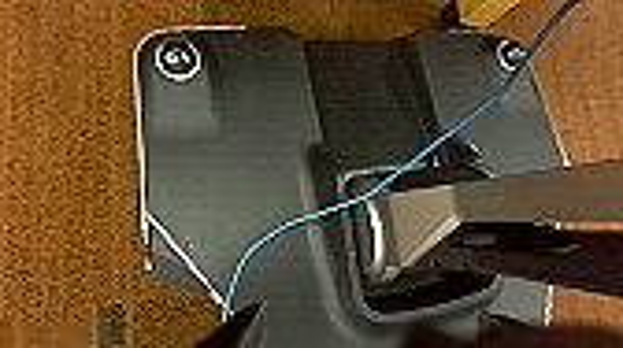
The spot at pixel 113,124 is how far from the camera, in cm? 66.0
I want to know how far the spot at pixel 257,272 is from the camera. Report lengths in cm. 38.9
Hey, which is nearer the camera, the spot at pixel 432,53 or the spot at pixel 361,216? spot at pixel 361,216
